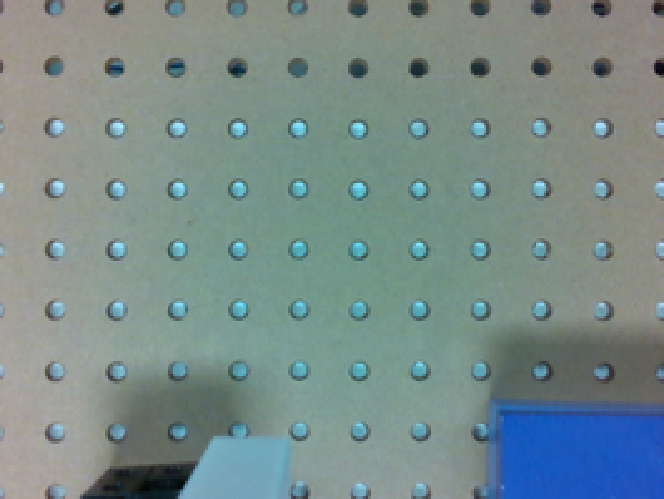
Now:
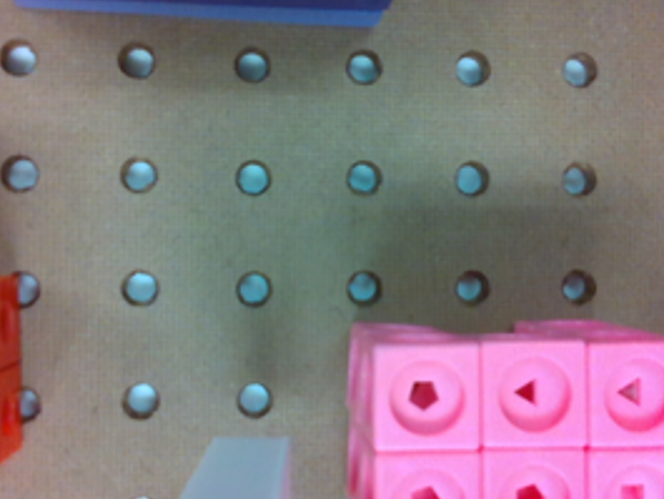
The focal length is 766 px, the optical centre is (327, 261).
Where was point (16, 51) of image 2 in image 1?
out of view
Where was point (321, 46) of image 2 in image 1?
out of view
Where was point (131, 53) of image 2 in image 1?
out of view
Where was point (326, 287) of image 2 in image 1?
out of view
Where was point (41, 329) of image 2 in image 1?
out of view
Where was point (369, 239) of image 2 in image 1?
out of view
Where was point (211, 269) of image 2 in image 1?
out of view
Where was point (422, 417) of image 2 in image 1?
out of view
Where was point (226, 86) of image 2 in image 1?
out of view
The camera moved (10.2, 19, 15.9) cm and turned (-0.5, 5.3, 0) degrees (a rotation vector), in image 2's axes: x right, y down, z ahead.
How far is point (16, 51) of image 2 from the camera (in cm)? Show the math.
Same point in image 1: out of view, so can't triangulate
Depth ≈ 17.1 cm
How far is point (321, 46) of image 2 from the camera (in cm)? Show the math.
Same point in image 1: out of view, so can't triangulate
Depth ≈ 17.6 cm
